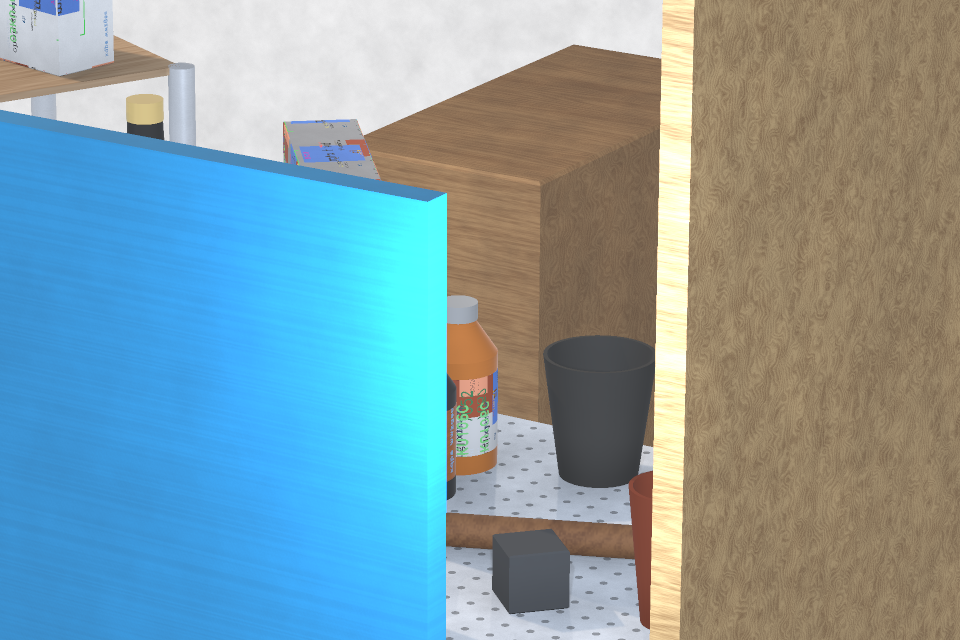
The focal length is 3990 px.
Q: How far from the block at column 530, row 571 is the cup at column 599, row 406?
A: 0.24 meters
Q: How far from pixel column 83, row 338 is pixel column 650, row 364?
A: 0.73 meters
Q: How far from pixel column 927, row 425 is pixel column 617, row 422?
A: 0.43 meters
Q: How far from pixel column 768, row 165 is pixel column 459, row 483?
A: 0.74 meters
